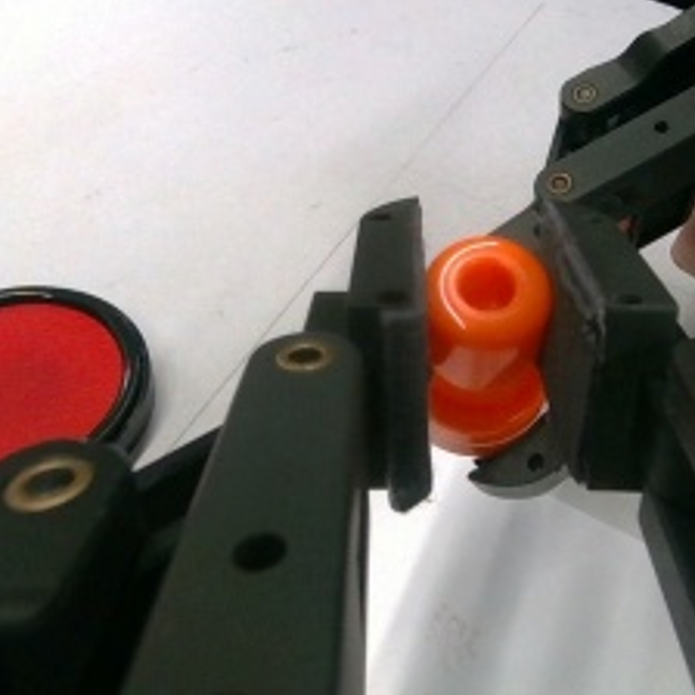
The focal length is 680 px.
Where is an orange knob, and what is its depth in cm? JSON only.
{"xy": [485, 280], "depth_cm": 10.0}
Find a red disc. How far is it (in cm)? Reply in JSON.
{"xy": [10, 383], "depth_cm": 18.1}
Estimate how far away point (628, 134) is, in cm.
13.6
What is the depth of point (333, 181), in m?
0.271
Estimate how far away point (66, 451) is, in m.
0.062
